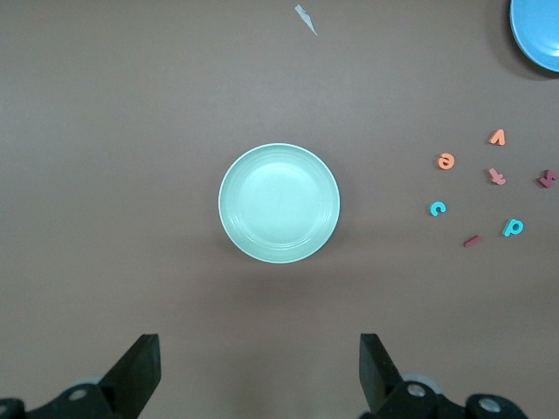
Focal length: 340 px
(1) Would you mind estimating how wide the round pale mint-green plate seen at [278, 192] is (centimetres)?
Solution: Something like 19.7cm.
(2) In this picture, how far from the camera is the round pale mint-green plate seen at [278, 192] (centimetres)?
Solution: Roughly 57.0cm from the viewpoint.
